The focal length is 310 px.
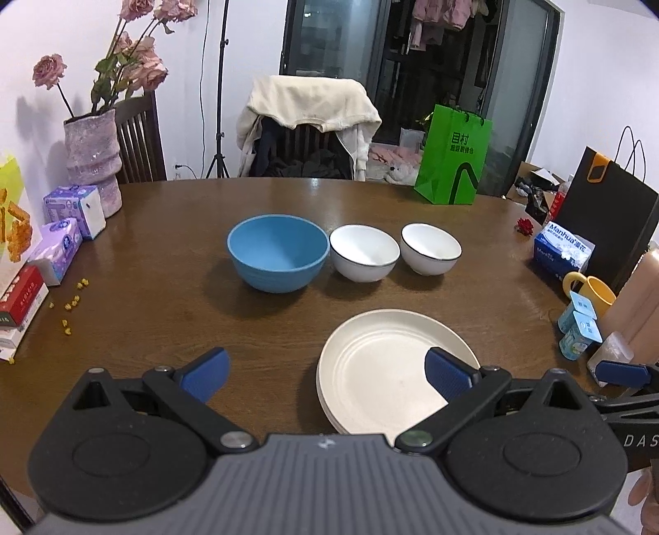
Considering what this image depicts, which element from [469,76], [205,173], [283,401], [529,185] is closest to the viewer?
[283,401]

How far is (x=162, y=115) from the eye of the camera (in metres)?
1.280

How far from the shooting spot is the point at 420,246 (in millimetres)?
585

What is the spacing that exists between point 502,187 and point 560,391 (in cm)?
327.3

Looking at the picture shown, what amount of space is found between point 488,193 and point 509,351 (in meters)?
2.956

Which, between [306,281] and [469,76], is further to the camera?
[469,76]

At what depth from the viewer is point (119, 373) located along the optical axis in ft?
1.025

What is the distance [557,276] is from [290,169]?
1.228m

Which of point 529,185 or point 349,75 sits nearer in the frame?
point 349,75

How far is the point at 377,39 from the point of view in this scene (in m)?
1.674

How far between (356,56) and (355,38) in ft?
0.467

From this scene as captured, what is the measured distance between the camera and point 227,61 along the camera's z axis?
4.703 ft

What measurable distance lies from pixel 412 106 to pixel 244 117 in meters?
3.210

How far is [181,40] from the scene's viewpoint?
1172 millimetres

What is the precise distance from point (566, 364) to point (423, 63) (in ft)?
13.241

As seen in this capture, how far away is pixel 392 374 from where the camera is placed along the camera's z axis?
0.362 meters

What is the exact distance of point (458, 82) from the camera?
344.8cm

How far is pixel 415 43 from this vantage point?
2.508m

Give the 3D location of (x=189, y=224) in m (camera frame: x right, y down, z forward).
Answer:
(-0.289, -0.104, 0.591)

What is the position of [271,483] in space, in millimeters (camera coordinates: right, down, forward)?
(-10, 37, 45)

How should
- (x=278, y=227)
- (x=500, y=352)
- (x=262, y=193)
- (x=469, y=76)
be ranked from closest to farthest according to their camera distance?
(x=500, y=352) → (x=278, y=227) → (x=262, y=193) → (x=469, y=76)

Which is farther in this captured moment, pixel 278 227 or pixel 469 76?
pixel 469 76

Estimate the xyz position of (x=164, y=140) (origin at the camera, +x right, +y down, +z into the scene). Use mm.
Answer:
(-850, -704, 1335)
